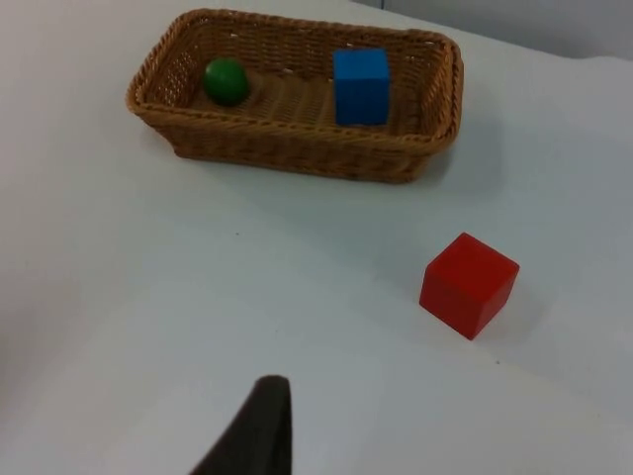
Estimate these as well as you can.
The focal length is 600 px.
(1) What's the span of the basket along its longest direction?
Solution: About 29.5 cm
(2) What's the depth of the basket in this frame?
Solution: About 53.6 cm
